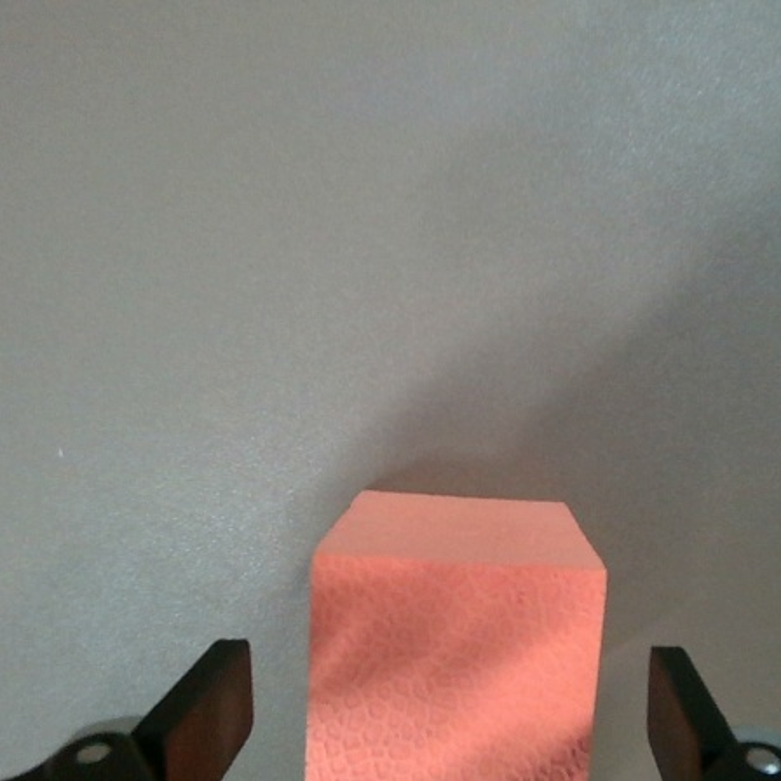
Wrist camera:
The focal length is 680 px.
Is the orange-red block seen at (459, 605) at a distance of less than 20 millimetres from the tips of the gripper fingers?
no
